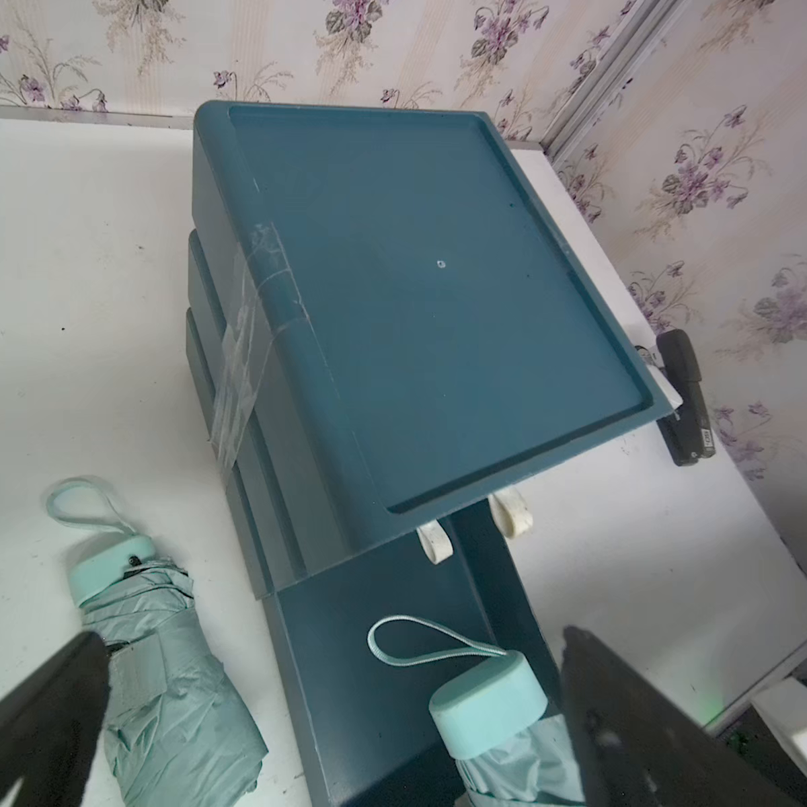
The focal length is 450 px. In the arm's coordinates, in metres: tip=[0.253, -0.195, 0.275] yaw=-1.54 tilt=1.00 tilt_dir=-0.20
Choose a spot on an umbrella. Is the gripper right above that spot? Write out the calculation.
Umbrella: at (181, 735)
Going straight down, the gripper lands at: (219, 658)
Offset right in the image ≈ -0.018 m
Offset up in the image ≈ -0.035 m
Image right, in the arm's axes = (cos(yaw), sin(yaw)) = (cos(-1.54), sin(-1.54)) = (0.031, -1.000)
Image up, in the arm's axes = (-sin(yaw), cos(yaw)) = (1.000, 0.031)
Move = offset right × image right + offset up × image up = -0.018 × (0.031, -1.000) + (-0.035) × (1.000, 0.031) = (-0.036, 0.017) m
Goal = tip + move = (0.253, -0.195) + (-0.036, 0.017) = (0.217, -0.178) m
Length of the move = √((-0.036)² + 0.017²) = 0.040 m
Lined up (within 0.02 m)? 0.040 ≥ 0.02, so no
